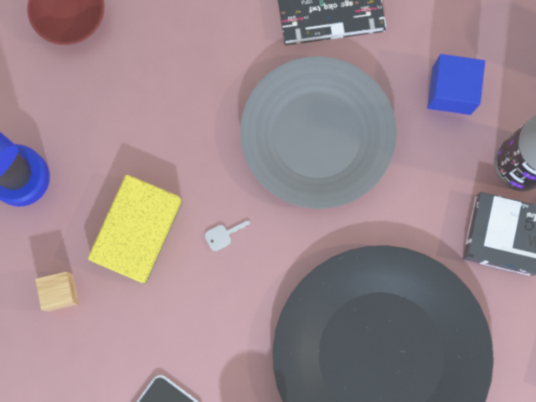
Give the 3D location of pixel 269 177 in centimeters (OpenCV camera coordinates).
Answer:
(0.1, -2.8, 112.2)

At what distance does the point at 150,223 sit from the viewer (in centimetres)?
110.1

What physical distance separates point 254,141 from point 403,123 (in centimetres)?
18.3

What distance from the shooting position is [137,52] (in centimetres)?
116.3

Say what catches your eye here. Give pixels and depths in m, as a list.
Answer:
- cube (57, 291): 1.081 m
- plate (318, 132): 1.144 m

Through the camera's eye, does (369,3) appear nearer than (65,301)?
No

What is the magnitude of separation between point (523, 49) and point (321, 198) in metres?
0.315

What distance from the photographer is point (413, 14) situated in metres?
1.172

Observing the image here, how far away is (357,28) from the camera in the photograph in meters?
1.151

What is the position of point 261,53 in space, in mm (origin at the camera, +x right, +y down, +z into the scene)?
(-8, -182, 1163)

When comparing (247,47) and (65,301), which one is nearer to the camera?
(65,301)

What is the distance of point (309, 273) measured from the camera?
1.100m

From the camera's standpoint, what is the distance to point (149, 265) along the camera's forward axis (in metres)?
1.094

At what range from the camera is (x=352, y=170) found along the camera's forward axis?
3.719 ft

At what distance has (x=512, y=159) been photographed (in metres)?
1.062

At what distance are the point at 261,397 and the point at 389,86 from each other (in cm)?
40.4

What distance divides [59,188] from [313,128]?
31.3 cm
